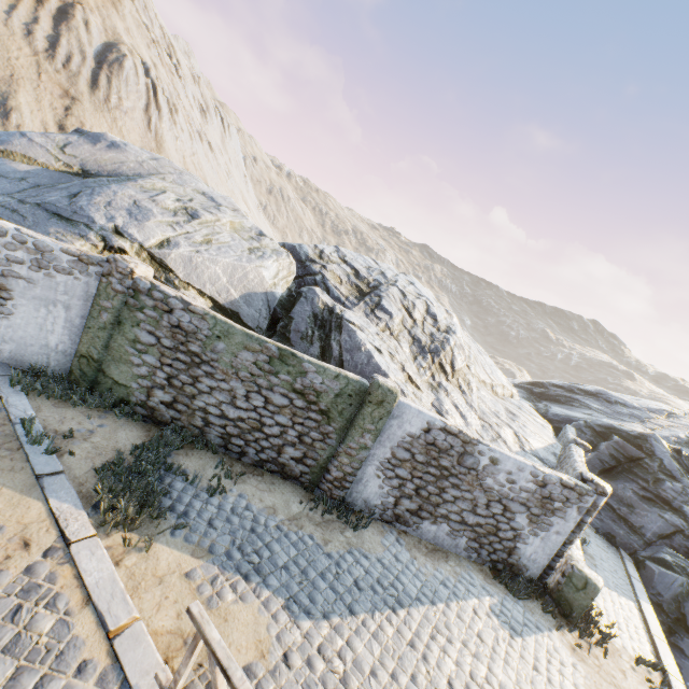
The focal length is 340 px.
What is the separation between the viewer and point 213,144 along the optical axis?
153 ft

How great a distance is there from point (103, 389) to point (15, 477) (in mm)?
2742

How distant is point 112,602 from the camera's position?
4406 mm

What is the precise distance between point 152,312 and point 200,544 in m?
4.76

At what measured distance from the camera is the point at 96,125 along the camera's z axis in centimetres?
2520

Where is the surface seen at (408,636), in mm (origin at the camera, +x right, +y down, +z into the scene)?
(1108, 5054, 5957)

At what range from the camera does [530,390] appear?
27250 mm

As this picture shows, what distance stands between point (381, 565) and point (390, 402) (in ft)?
11.1

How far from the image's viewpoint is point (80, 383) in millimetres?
7809

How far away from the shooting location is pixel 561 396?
24844 millimetres

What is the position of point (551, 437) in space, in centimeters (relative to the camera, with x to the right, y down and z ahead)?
(979, 440, 1628)

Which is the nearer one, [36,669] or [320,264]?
[36,669]

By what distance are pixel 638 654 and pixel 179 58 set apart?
75866mm

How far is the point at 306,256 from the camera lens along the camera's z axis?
51.7 feet

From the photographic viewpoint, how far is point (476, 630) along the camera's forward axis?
267 inches

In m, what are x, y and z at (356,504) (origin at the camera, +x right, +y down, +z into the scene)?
(0.30, 3.93, 8.47)

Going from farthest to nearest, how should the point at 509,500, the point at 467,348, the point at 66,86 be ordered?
the point at 66,86, the point at 467,348, the point at 509,500

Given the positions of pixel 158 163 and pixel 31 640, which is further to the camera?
pixel 158 163

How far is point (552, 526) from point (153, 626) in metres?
8.76

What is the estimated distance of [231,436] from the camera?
26.6ft

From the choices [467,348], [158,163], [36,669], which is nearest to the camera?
[36,669]

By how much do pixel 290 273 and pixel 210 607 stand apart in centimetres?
1002

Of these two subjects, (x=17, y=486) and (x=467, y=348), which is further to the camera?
(x=467, y=348)
